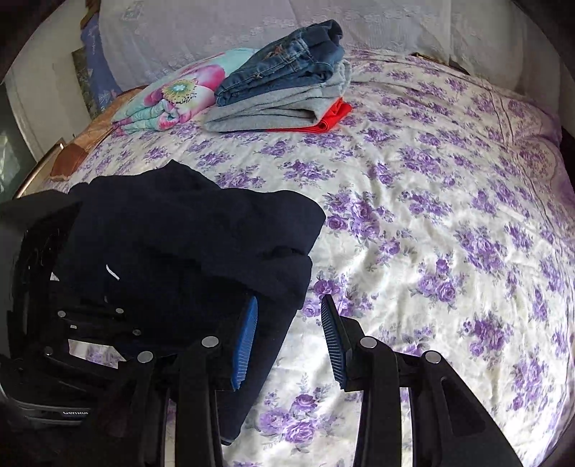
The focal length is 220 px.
please estimate depth for the point at column 394, row 74
a) 37.4 cm b) 23.2 cm
Answer:
a
distance the point at column 394, row 74 and the point at column 179, row 287
a) 97.3 cm b) 60.7 cm
Answer:
b
Checking: how far is the point at column 423, row 292 from my camera right now?
a) 10.8 cm b) 16.4 cm c) 7.1 cm
Answer:
b
Of the two, the point at column 147, row 366 and the point at column 168, row 95, which one is farther back?
a) the point at column 147, row 366 b) the point at column 168, row 95
Answer:
b
If I'm looking through this camera, how far away is the point at column 179, row 287?
a) 14.9 cm b) 25.1 cm
Answer:
a
